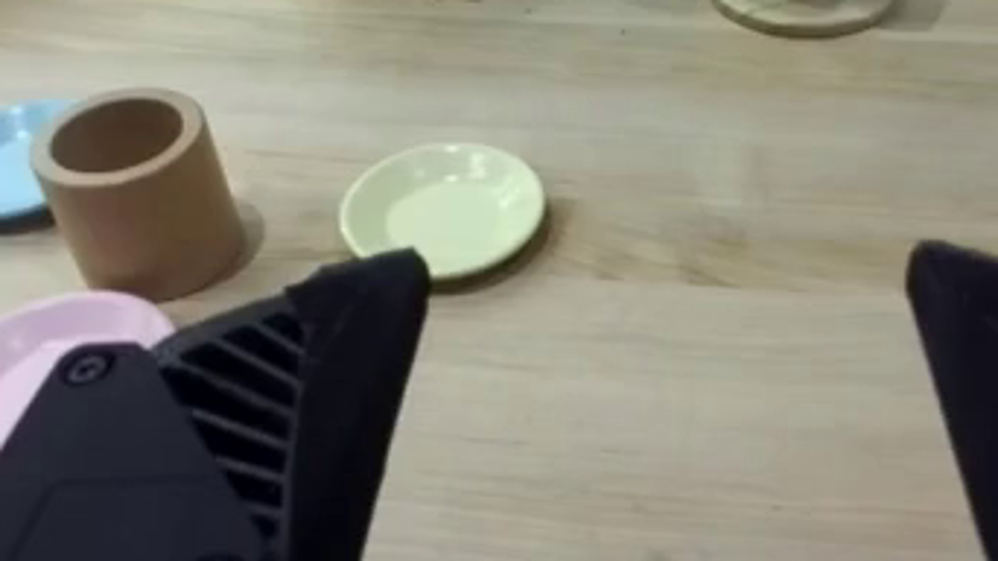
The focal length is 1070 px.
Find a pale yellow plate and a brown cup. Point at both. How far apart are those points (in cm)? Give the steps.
Pale yellow plate: pixel (445, 203), depth ~ 43.0 cm
Brown cup: pixel (132, 130), depth ~ 39.9 cm
Gap in the image plane ~ 11.4 cm
Depth gap = 43.0 - 39.9 = 3.1 cm
Total distance = sqrt(gap in the image plane**2 + depth gap**2) = sqrt(11.4**2 + 3.1**2) = 11.8 cm
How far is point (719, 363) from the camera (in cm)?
37.2
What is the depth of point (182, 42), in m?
0.532
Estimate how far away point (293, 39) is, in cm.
53.5
